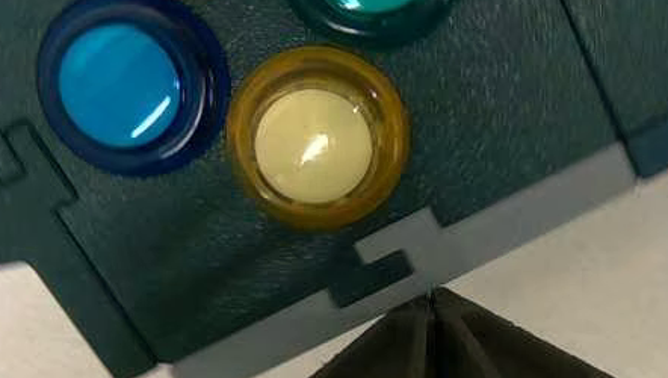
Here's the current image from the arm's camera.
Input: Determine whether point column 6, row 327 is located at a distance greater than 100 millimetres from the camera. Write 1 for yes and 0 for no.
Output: 1
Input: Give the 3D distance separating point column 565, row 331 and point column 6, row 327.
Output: 193 millimetres
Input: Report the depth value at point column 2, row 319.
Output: 231 millimetres
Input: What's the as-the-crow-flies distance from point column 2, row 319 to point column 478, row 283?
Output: 163 millimetres
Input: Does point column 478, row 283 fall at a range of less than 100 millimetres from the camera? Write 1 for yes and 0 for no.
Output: 0
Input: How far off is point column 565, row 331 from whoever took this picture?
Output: 223 millimetres
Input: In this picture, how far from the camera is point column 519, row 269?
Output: 218 millimetres
